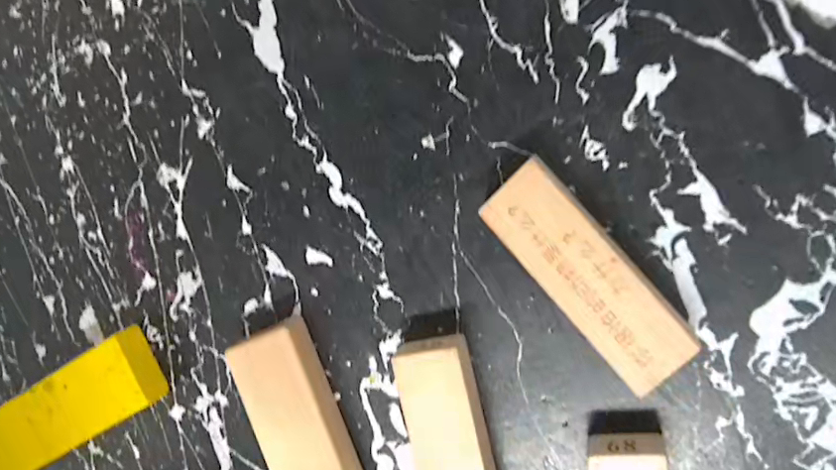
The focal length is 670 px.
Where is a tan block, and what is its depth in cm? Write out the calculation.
Position in the image: (538, 221)
Edge pixels: (506, 183), (673, 372)
Size in the image = √((673 - 506)² + (372 - 183)²) = 252 px
Real size ≈ 7.5 cm
Depth = focal length · real size / size in the image = 670 · 7.5 / 252 = 19.9 cm
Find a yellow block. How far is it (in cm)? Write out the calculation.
Position in the image: (109, 382)
Edge pixels: (52, 373), (90, 439)
Size in the image = √((90 - 52)² + (439 - 373)²) = 76 px
Real size ≈ 3.0 cm
Depth = focal length · real size / size in the image = 670 · 3.0 / 76 = 26.4 cm
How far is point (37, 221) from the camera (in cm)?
29.1
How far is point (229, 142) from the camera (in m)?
0.260
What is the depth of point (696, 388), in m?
0.218
